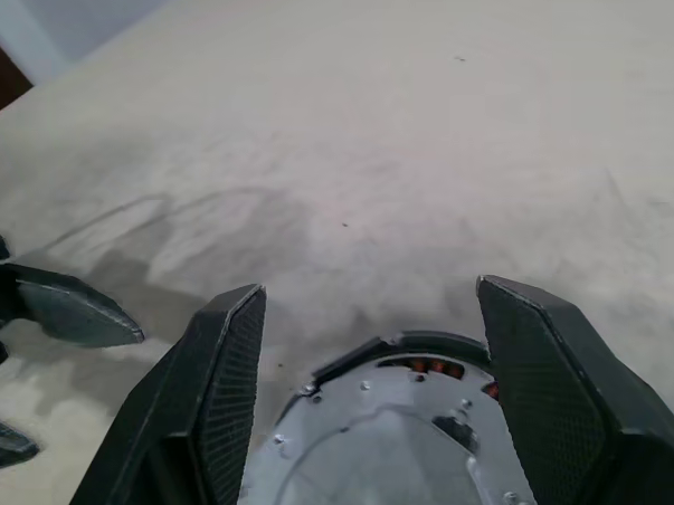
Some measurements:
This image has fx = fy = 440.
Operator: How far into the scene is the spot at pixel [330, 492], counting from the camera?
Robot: 126 mm
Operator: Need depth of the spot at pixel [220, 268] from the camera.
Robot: 231 mm
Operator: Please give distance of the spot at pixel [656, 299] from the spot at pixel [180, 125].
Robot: 347 mm
